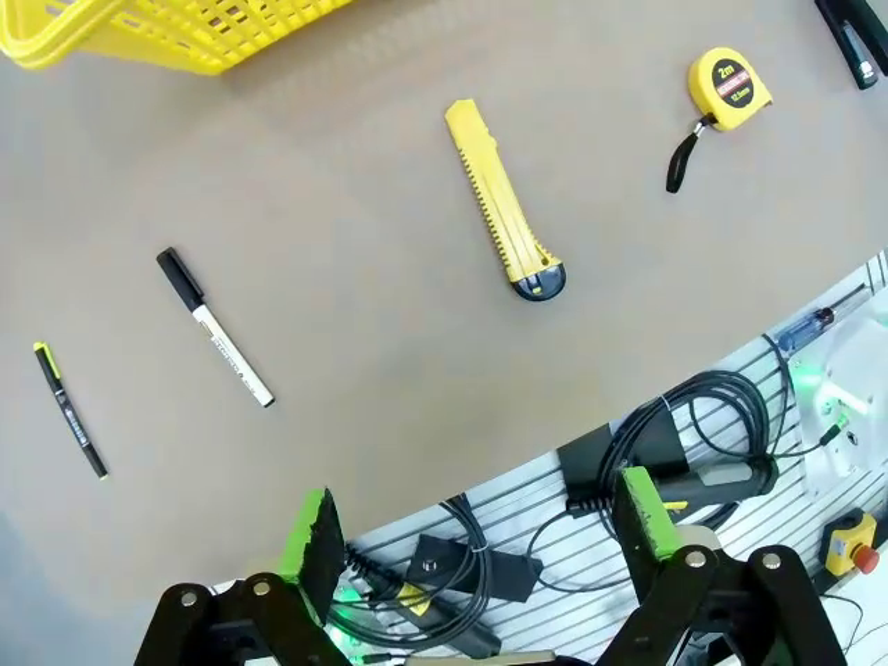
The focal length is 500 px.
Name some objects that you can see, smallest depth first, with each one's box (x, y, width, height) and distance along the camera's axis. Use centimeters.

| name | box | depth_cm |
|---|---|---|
| yellow tape measure | [666, 47, 107, 146] | 29.3 |
| black pen | [157, 247, 118, 161] | 32.4 |
| yellow utility knife | [445, 100, 121, 201] | 32.6 |
| black pen | [33, 341, 75, 139] | 34.3 |
| blue screwdriver | [777, 283, 92, 72] | 49.2 |

